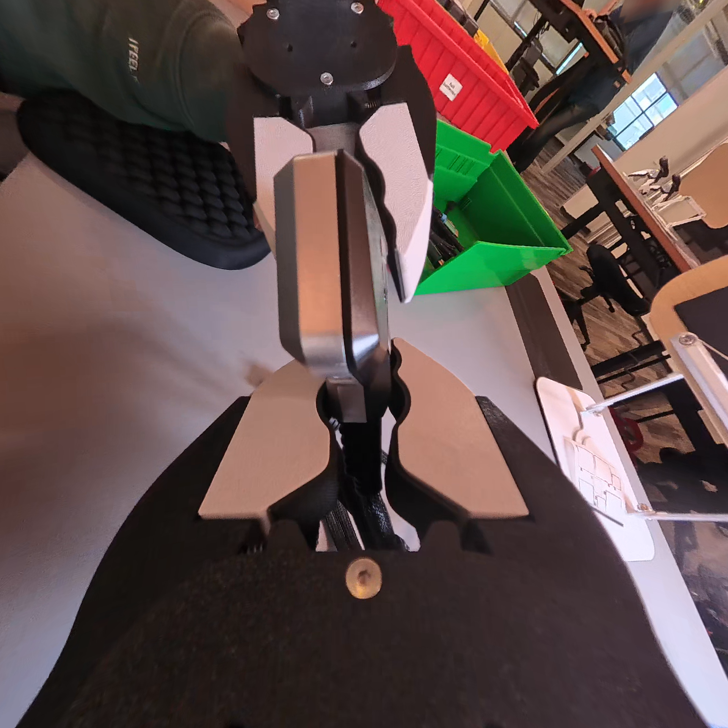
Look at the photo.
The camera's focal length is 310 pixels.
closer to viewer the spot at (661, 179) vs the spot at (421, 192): The spot at (421, 192)
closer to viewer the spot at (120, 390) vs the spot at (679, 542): The spot at (120, 390)
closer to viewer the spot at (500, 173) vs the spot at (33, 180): The spot at (33, 180)
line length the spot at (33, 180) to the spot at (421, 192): 0.263 m
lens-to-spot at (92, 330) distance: 0.187 m
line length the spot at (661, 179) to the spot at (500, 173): 2.211 m
